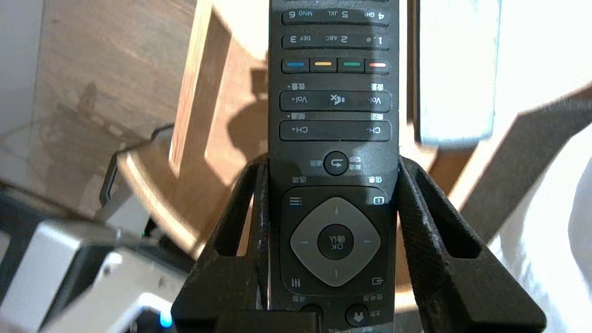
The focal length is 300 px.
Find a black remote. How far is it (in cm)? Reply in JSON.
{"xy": [334, 36], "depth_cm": 8.5}
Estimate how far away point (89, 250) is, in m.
0.361
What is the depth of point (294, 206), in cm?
8.6
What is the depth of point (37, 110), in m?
0.971
